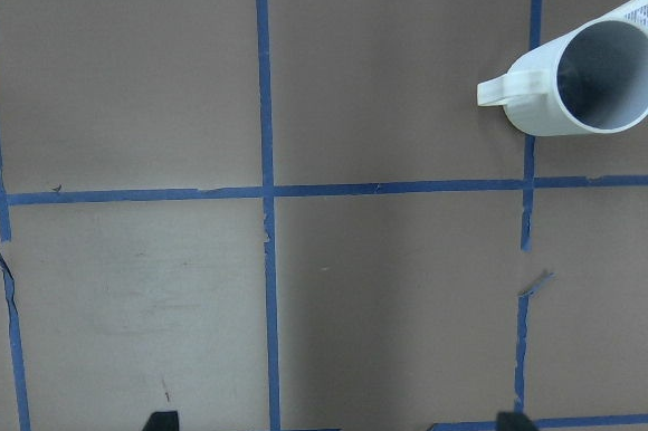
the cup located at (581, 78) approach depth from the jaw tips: 313 millimeters
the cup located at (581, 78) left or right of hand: right
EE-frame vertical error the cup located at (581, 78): 167 millimeters up
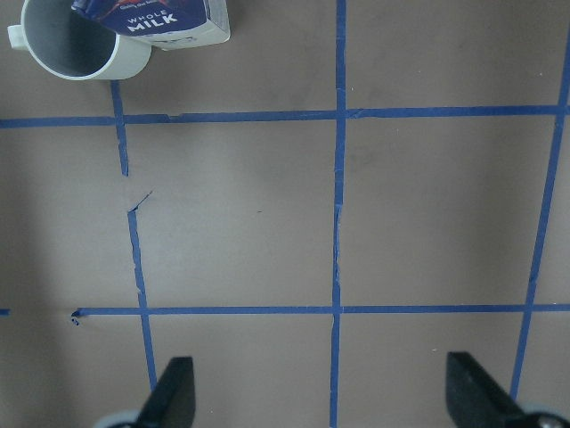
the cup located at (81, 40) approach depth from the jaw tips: 282 millimeters
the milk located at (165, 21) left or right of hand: left
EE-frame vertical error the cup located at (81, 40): 211 millimeters up
